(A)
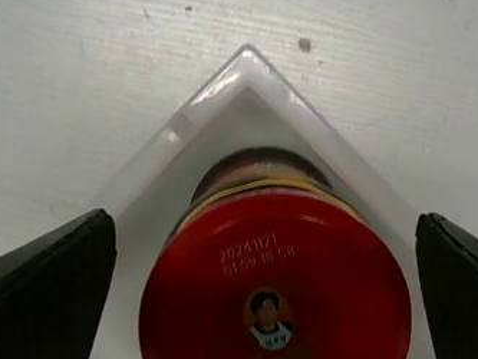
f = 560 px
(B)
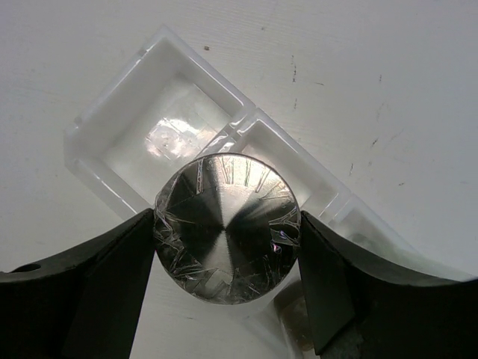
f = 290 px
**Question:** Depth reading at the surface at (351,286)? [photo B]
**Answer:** 3.0 in

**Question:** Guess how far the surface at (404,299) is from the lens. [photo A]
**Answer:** 5.3 in

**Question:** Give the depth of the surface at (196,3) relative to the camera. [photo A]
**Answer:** 10.1 in

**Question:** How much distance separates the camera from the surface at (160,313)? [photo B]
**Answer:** 13.8 in

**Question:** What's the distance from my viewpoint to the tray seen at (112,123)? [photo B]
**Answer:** 12.8 in

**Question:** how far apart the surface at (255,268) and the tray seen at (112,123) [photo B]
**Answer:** 10.6 in

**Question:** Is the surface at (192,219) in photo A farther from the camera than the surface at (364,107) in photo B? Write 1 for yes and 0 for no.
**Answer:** 0

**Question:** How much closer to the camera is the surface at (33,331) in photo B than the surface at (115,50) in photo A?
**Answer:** 7.8 in

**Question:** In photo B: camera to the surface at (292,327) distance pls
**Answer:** 12.1 in

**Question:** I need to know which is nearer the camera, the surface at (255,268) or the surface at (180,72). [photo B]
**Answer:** The surface at (255,268)

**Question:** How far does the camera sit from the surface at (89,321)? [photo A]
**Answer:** 5.4 in

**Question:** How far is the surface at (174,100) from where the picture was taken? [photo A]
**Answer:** 10.4 in

